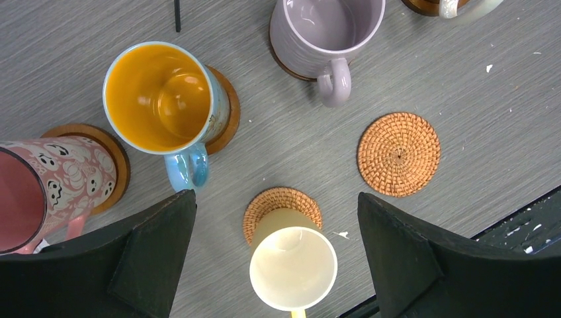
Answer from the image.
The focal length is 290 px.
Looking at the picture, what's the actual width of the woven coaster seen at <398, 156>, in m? 0.108 meters
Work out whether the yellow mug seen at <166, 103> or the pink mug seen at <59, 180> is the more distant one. the yellow mug
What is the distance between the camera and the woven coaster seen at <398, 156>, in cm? 36.1 centimeters
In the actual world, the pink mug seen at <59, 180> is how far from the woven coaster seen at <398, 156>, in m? 0.358 meters
